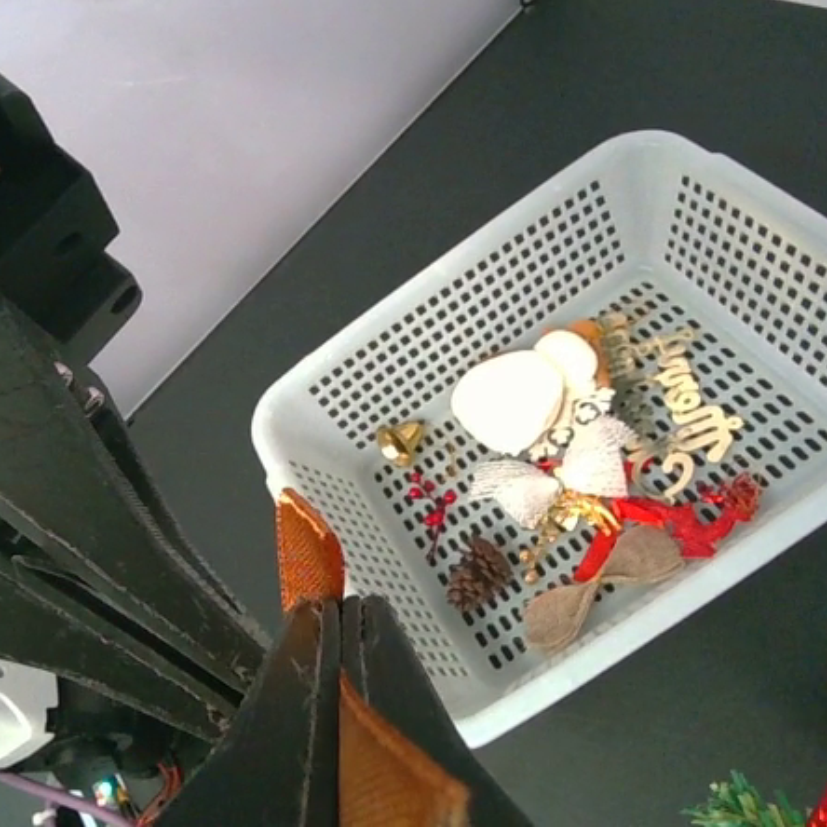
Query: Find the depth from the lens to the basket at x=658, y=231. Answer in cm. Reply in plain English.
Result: The basket at x=658, y=231 has a depth from the camera of 51.8 cm.
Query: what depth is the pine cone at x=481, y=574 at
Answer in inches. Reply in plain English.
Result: In camera coordinates, the pine cone at x=481, y=574 has a depth of 18.3 in.
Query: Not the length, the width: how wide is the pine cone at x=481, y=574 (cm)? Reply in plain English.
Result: The physical width of the pine cone at x=481, y=574 comes out to 2.7 cm.
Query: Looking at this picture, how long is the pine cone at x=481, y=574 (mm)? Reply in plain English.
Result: Lengthwise, the pine cone at x=481, y=574 comes in at around 46 mm.
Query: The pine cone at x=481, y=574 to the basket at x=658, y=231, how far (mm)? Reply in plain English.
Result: As the crow flies, the pine cone at x=481, y=574 to the basket at x=658, y=231 is 274 mm.
